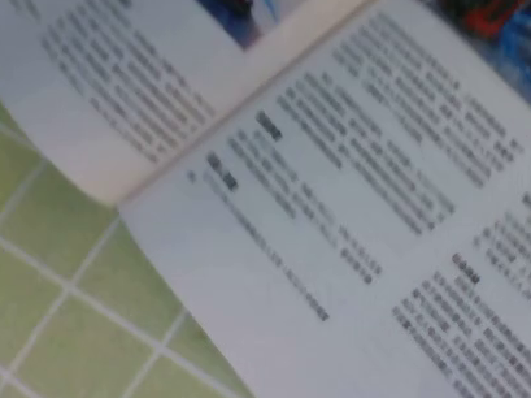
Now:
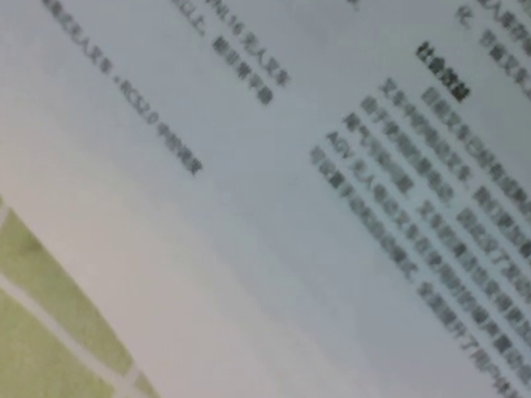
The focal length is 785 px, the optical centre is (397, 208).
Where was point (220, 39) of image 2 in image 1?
[345, 250]
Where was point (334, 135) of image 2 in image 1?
[405, 301]
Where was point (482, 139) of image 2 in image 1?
[487, 303]
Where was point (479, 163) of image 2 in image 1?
[486, 315]
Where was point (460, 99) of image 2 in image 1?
[475, 283]
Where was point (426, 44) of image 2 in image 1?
[456, 254]
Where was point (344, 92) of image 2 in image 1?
[413, 279]
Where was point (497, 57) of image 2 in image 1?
[494, 262]
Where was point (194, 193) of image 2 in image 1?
[323, 332]
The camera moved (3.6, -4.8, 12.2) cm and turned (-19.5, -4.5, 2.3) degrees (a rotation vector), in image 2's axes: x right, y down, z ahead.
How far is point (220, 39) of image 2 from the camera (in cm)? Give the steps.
Same point in image 1: (345, 250)
Lens distortion: small
Without the rotation = (345, 250) rotated by (19.5, 4.5, -2.3) degrees = (403, -23)
Shift in x = 403 - 220 = 183 px
Pixels from centre = 403 - 397 = 6 px
Depth = (focal length * move right - pixels from centre * move ahead) / shift = (785 * 3.6 - 6 * 12.2) / 183 = (2826 - 73.2) / 183 = 2752.8 / 183 = 15.0 cm
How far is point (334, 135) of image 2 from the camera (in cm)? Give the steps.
Same point in image 1: (405, 301)
Lens distortion: small
Without the rotation = (405, 301) rotated by (19.5, 4.5, -2.3) degrees = (466, 29)
Shift in x = 466 - 334 = 132 px
Pixels from centre = 466 - 397 = 69 px
Depth = (focal length * move right - pixels from centre * move ahead) / shift = (785 * 3.6 - 69 * 12.2) / 132 = (2826 - 841.8) / 132 = 1984.2 / 132 = 15.0 cm
